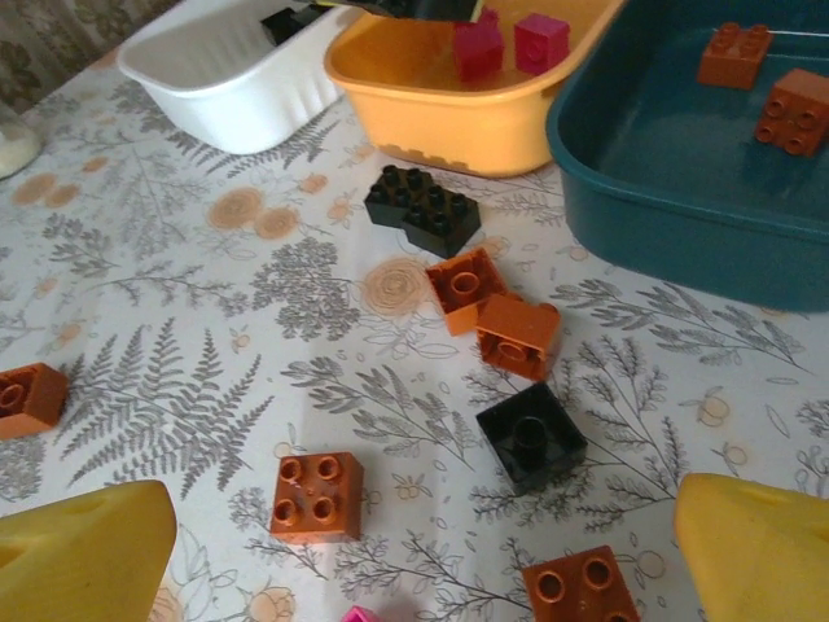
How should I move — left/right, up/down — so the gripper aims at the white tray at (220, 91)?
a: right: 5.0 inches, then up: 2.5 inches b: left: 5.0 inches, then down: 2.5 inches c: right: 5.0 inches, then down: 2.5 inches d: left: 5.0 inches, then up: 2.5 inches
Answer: d
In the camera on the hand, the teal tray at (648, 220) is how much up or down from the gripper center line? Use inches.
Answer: Up: 0.7 inches
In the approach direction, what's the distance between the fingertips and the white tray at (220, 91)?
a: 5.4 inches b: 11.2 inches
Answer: b
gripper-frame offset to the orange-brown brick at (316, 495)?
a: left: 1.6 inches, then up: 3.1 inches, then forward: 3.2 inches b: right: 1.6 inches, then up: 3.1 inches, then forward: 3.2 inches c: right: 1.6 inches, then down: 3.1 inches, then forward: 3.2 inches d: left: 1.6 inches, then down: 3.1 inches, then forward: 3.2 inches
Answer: d
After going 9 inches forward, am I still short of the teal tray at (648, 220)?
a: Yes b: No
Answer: b
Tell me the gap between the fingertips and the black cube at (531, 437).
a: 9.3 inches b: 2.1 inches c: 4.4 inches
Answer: c
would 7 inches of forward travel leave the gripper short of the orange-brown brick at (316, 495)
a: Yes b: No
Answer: b
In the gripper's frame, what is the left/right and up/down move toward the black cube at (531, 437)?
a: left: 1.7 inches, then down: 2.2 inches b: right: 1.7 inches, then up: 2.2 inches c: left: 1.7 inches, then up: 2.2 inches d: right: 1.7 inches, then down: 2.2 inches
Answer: d
